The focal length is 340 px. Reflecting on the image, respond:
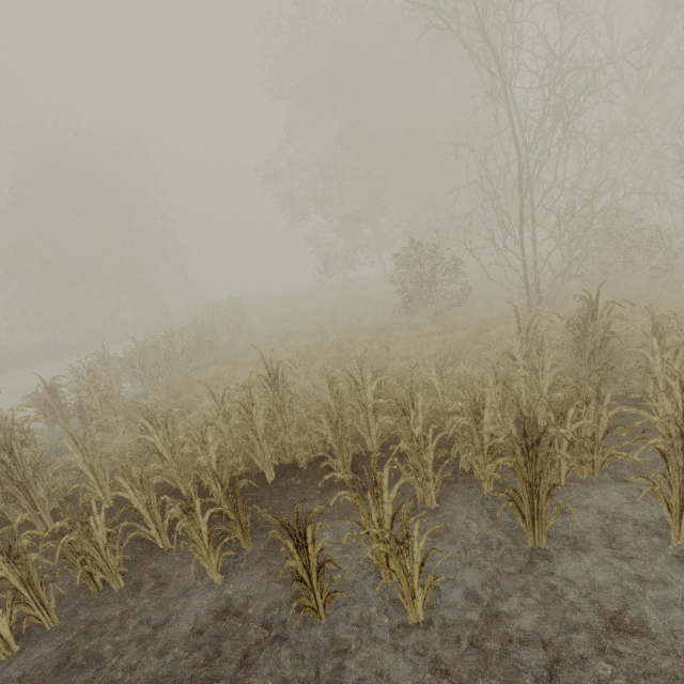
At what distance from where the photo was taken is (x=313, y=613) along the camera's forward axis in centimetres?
328

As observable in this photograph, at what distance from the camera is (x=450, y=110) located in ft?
73.6

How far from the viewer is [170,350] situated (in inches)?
479

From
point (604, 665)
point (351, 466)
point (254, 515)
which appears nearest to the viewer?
point (604, 665)

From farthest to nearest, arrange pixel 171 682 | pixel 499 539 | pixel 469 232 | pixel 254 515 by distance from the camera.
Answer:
pixel 469 232, pixel 254 515, pixel 499 539, pixel 171 682

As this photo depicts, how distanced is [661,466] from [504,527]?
89.3 inches

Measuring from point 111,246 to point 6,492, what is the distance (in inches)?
1099

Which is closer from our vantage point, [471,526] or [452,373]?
[471,526]

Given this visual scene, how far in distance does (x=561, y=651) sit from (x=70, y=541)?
5.14 metres

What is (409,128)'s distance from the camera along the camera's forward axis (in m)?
23.0

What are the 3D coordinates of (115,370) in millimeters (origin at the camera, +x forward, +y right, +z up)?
(11641, -7694, -964)

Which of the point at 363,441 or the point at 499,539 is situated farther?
the point at 363,441

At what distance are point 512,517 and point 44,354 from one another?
31315 millimetres

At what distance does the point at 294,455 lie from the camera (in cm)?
586

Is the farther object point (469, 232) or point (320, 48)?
point (320, 48)

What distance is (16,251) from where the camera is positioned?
75.6 feet

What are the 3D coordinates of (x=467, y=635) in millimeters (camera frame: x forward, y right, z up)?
(3025, 1111, -2595)

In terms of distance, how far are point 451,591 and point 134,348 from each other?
12012 mm

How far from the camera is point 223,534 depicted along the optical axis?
4246 mm

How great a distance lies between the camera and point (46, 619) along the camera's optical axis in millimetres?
3887

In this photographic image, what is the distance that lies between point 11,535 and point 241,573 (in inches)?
181
